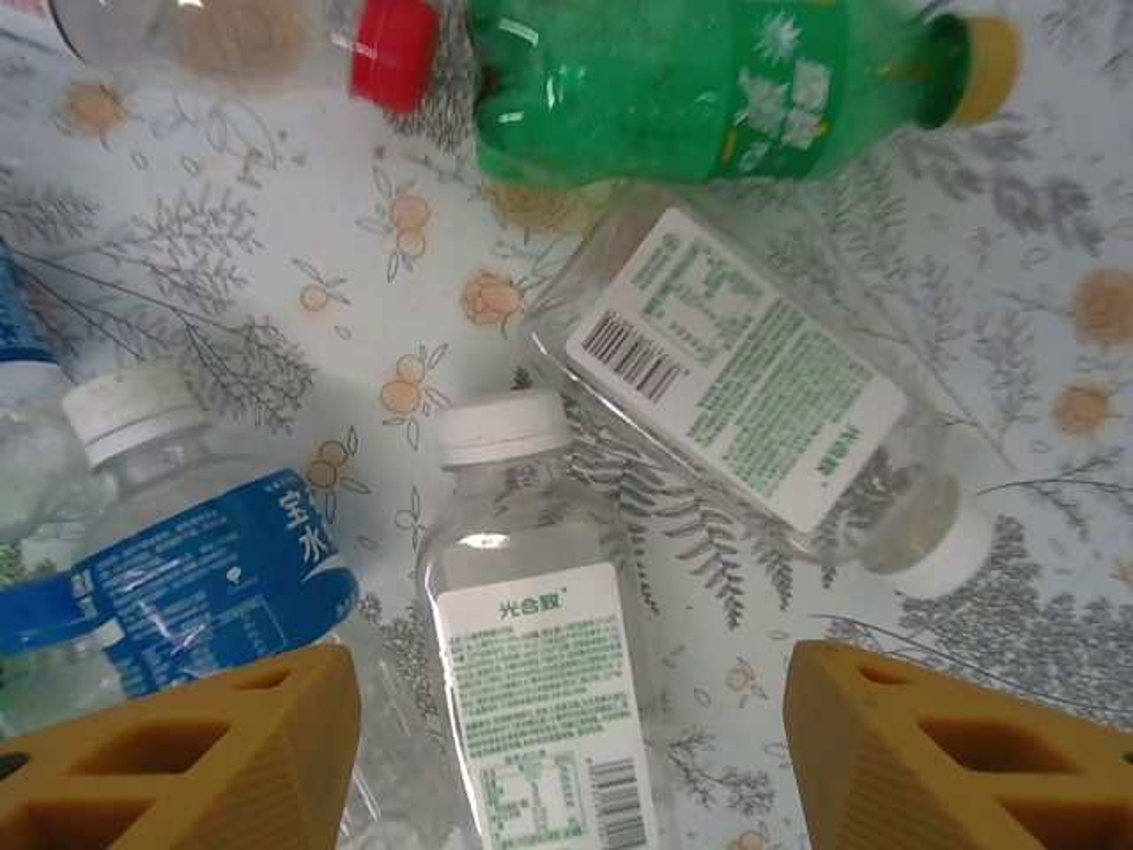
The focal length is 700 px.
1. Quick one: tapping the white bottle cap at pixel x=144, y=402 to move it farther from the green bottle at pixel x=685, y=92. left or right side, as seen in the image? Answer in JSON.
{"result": "right"}
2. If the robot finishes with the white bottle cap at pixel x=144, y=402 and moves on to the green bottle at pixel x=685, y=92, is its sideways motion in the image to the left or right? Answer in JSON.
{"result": "right"}
